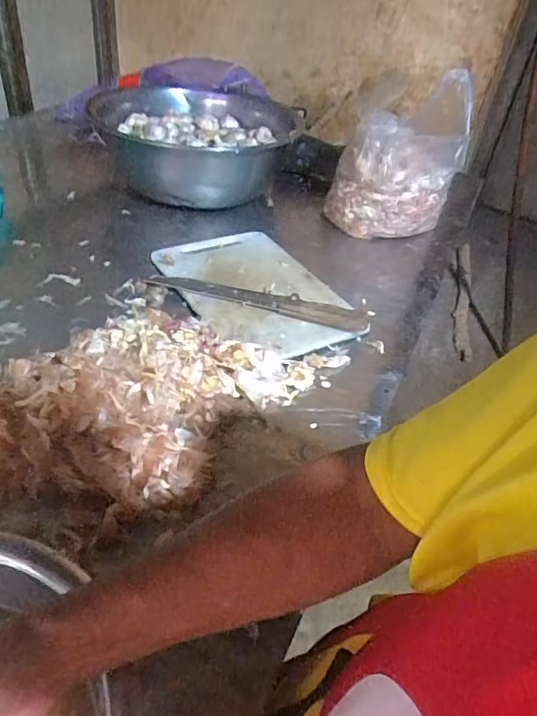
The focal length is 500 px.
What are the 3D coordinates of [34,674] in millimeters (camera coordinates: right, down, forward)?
(-132, 178, 283)

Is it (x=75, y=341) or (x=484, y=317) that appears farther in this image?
(x=484, y=317)

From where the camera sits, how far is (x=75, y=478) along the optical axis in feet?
1.712

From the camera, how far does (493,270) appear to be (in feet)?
7.281

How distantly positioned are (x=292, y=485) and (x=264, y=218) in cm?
84.5

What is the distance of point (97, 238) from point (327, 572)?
75.0 centimetres

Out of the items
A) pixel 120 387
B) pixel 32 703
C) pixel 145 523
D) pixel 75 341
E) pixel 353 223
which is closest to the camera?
pixel 32 703

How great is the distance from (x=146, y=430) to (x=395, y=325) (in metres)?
0.456

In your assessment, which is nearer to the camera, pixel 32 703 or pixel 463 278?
pixel 32 703

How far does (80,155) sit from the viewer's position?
1.237m

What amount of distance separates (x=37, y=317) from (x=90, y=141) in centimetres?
66.7

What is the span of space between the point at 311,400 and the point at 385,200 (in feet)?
1.648

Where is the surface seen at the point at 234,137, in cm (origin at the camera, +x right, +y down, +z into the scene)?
(-7.4, -48.0, 109.6)

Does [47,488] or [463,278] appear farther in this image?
[463,278]

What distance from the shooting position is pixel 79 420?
54.7 centimetres

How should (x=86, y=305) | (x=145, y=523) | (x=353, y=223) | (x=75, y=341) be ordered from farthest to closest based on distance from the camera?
(x=353, y=223) → (x=86, y=305) → (x=75, y=341) → (x=145, y=523)

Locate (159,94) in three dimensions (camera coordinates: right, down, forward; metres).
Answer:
(-0.259, -0.623, 1.191)

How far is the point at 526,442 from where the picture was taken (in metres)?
0.231

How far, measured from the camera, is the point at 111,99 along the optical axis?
3.487 feet

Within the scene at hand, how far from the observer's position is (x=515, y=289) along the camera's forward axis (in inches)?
91.46

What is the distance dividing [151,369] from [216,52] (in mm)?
1441

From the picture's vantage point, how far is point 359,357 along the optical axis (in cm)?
76.6

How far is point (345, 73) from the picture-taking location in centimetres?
136.7
